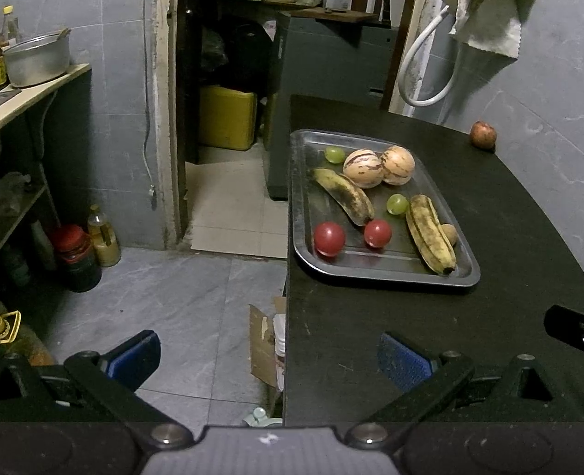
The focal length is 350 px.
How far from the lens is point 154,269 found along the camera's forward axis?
121.8 centimetres

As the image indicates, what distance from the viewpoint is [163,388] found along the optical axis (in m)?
0.89

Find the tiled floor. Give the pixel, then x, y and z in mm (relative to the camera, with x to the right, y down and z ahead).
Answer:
[174, 300], at (-412, 221, 1134)

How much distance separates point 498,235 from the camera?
16.44 inches

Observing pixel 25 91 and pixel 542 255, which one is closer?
pixel 542 255

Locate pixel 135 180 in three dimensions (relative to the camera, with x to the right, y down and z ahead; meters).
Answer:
(-0.535, -0.200, 1.082)

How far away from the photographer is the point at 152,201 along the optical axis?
45.13 inches

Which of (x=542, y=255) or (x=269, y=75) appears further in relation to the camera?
(x=269, y=75)

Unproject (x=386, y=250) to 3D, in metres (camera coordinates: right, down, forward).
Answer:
(0.099, 0.013, 0.350)

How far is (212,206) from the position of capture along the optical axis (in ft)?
5.03

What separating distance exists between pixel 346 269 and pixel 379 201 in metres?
0.16

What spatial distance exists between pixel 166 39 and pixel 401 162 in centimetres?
77.8

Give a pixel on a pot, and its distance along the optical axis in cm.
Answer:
(35, 60), 58.9 cm

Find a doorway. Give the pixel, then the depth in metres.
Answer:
[229, 69], 1.668 metres

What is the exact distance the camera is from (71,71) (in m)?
0.73

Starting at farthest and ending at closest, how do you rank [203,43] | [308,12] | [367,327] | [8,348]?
[203,43], [308,12], [8,348], [367,327]

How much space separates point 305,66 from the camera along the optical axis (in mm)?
1210

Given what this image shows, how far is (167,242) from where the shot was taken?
1.28 m

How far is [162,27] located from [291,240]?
0.82 meters

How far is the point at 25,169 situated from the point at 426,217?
114.9 centimetres
